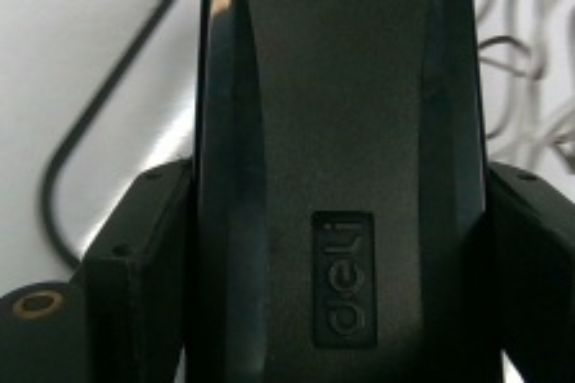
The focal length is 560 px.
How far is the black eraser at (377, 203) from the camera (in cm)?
8.1
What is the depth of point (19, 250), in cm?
12.2
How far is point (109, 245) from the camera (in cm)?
6.7
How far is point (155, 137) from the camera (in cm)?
12.5
